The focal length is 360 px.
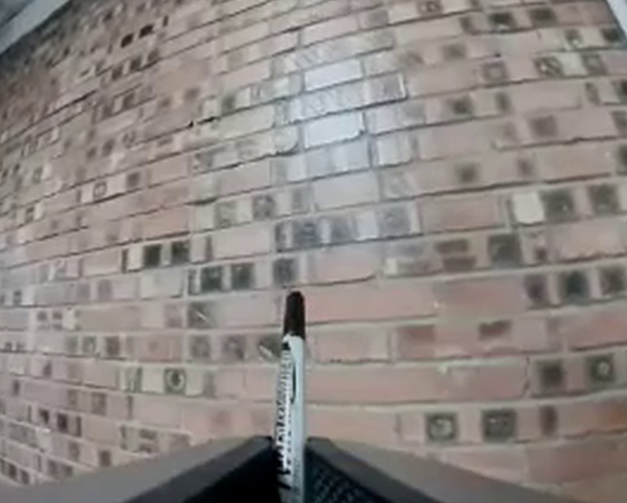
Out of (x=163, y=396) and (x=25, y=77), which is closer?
(x=163, y=396)

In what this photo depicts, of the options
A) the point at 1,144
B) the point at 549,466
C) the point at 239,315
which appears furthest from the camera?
the point at 1,144

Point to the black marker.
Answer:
(284, 399)

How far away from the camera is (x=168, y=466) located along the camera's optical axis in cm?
7.7

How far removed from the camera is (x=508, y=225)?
50.3 cm

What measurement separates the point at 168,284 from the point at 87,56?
869mm

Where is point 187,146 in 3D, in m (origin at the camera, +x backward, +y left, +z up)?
(-0.716, 0.263, 0.221)

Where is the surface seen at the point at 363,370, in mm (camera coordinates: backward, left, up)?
(-517, -75, -176)

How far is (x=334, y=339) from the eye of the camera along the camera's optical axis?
21.27 inches

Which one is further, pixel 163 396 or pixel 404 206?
pixel 163 396

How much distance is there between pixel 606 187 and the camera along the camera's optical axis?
1.537ft

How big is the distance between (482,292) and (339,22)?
592 mm

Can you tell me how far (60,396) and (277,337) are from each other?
57.2 cm

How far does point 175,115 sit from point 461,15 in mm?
630

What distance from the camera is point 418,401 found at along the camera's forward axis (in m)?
0.485

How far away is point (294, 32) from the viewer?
0.706 metres

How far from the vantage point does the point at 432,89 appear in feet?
1.924

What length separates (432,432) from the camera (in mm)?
469
